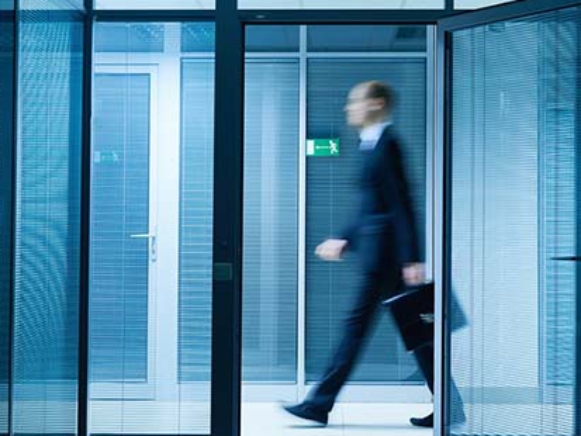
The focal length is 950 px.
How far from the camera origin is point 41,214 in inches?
147

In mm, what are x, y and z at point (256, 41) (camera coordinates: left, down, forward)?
(197, -1030, 5532)

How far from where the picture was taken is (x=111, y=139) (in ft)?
14.3

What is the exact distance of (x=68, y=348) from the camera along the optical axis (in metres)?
4.13

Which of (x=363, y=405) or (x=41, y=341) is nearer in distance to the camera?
(x=41, y=341)

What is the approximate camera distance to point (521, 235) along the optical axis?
400cm

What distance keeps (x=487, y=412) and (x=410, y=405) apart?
161 cm

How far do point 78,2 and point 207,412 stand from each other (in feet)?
6.41

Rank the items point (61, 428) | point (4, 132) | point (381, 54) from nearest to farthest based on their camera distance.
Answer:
point (4, 132), point (61, 428), point (381, 54)

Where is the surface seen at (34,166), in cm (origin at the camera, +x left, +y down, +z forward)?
(99, -20, 363)

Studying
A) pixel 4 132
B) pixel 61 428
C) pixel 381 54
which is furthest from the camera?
pixel 381 54

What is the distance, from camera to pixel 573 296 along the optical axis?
12.5 ft

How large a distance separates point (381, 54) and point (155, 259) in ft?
6.63

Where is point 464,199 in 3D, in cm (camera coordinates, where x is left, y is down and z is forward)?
(-76, -8, 417)

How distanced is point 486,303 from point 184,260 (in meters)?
1.36

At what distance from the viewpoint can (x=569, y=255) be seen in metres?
3.83

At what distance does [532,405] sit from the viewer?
393cm

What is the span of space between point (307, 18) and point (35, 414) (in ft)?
6.88

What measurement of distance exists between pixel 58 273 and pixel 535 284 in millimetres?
2002

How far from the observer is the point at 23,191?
3.50m

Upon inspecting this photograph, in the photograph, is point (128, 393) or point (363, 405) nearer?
point (128, 393)

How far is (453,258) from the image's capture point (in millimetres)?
4193

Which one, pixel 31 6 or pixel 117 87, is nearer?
pixel 31 6
